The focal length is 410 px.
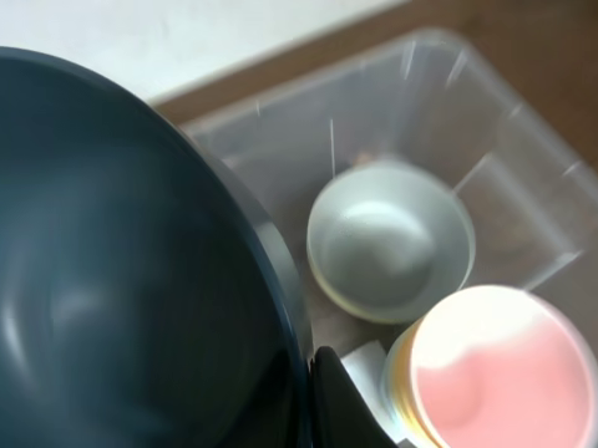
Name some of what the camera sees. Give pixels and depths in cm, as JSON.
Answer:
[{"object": "dark blue round bowl", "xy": [56, 248], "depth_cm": 15.1}, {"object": "pale grey bowl", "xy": [391, 244], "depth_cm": 34.4}]

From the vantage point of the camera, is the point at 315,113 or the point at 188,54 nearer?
the point at 315,113

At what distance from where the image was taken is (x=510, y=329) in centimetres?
18.6

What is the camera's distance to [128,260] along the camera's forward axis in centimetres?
15.1

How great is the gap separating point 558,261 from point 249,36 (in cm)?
35.6

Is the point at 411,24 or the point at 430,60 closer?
the point at 430,60

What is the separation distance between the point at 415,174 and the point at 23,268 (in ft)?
0.850

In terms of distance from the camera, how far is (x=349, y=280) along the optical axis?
13.02 inches

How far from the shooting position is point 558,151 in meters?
0.252

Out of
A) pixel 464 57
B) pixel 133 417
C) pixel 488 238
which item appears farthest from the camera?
pixel 488 238

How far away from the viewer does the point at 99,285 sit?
0.155m

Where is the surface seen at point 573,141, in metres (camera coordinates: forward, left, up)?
(0.416, -0.283, 0.085)

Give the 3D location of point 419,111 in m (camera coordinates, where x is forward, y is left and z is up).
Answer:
(0.339, -0.101, 0.094)

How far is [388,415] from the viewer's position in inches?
11.83

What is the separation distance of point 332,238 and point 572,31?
41.5 cm

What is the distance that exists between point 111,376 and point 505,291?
169 mm

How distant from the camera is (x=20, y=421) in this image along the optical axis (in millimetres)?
146

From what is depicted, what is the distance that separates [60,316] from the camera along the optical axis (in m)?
0.155
